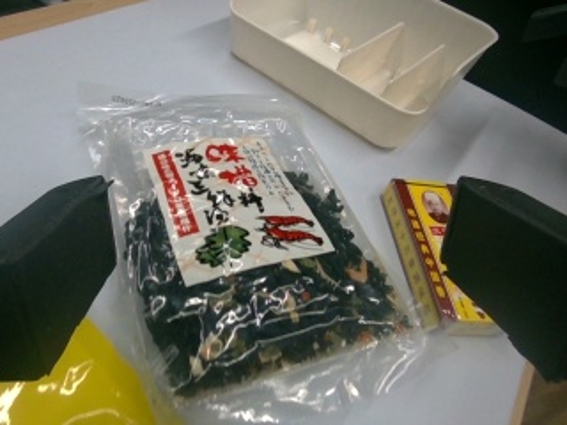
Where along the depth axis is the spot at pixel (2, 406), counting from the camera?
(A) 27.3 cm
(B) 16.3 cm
(B)
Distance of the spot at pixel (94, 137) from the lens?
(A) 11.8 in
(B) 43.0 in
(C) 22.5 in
(A)
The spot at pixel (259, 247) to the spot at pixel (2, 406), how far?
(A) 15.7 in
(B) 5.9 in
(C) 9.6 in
(B)
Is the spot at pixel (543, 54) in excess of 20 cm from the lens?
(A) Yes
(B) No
(A)
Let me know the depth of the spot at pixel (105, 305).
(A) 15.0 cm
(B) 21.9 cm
(B)
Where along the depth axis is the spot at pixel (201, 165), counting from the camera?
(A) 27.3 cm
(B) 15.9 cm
(A)
